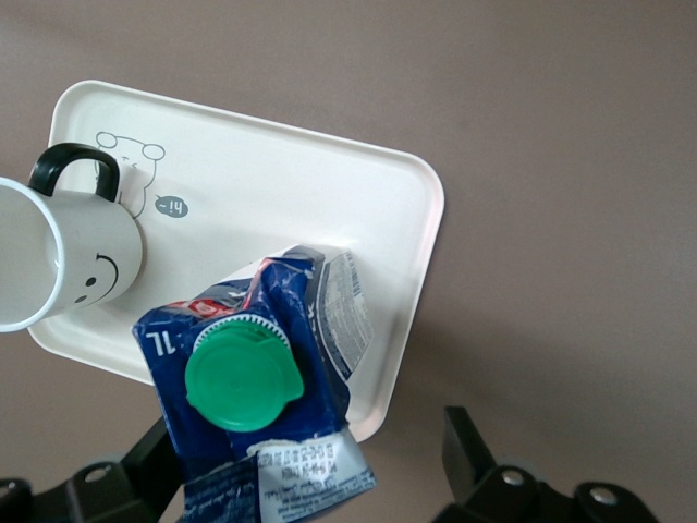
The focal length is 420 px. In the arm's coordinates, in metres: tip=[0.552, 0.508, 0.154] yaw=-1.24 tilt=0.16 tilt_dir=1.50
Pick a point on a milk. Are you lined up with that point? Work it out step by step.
Milk: pixel (255, 375)
Spot straight below the gripper: (323, 416)
Error right in the picture ≈ -0.003 m
Error up in the picture ≈ 0.036 m
Picture right, in the arm's axes = (cos(yaw), sin(yaw)) = (cos(-1.24), sin(-1.24)) = (0.325, -0.946)
Picture up, in the arm's axes = (-sin(yaw), cos(yaw)) = (0.946, 0.325)
Move = error right × picture right + error up × picture up = -0.003 × (0.325, -0.946) + 0.036 × (0.946, 0.325) = (0.033, 0.015) m
Target = tip + move = (0.552, 0.508) + (0.033, 0.015) = (0.585, 0.523) m
Distance to move = √(0.033² + 0.015²) = 0.036 m
Lined up (within 0.02 m)? 0.036 ≥ 0.02, so no
